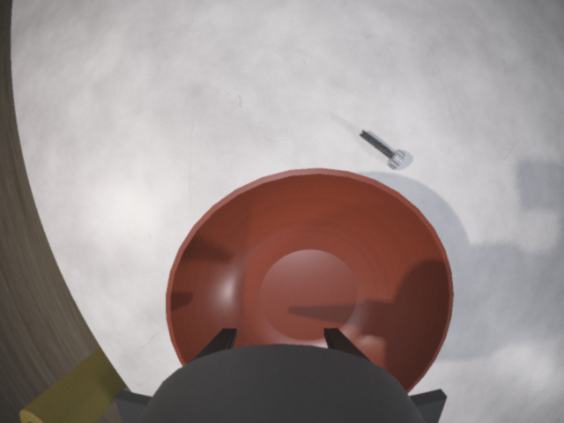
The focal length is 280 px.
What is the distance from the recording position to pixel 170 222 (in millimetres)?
194

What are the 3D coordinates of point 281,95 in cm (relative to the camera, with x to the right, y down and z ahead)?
(0.0, -8.2, 18.8)

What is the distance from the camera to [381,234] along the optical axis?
170mm

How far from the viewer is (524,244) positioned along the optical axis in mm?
188

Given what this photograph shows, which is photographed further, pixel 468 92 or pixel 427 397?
pixel 468 92

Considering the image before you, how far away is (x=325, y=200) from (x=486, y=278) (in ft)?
0.527

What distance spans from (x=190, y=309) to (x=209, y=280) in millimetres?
22

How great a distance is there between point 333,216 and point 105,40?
249 millimetres

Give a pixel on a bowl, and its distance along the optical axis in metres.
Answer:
(315,271), 0.189 metres

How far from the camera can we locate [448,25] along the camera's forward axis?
181mm

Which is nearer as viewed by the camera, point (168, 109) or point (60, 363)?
point (168, 109)

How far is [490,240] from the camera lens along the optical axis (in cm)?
18.9

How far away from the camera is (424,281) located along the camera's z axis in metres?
0.158

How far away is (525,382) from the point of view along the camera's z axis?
19.4 centimetres

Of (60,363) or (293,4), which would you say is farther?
(60,363)

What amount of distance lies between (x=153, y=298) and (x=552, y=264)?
0.371m

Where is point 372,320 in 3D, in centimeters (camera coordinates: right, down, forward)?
(6.5, 7.8, 18.6)

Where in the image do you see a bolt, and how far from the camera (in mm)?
[391, 156], 179 mm

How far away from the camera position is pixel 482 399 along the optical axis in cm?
19.6
